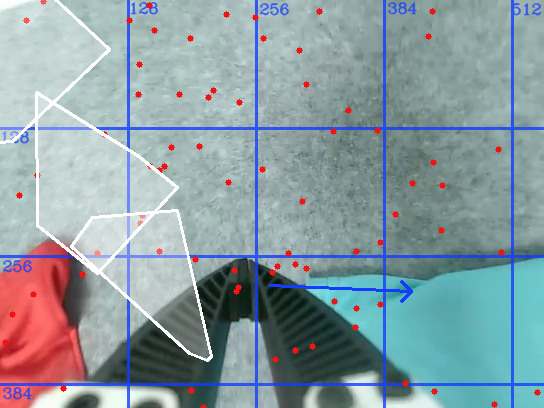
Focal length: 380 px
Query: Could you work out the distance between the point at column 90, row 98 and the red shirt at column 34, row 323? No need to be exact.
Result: My estimate is 15 cm.
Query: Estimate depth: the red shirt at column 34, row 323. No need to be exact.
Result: Somewhere near 23 cm.
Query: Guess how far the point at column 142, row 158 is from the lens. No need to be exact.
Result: Somewhere near 25 cm.
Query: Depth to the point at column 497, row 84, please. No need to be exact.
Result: 22 cm or so.
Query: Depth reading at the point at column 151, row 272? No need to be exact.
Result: Somewhere near 24 cm.
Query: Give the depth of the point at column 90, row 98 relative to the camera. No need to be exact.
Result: It's about 26 cm away.
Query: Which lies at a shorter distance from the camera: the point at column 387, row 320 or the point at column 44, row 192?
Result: Should be the point at column 387, row 320.
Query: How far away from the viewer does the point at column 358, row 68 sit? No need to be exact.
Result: Looks like 24 cm.
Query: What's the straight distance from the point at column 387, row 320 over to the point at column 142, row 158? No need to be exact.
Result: I'd say 18 cm.
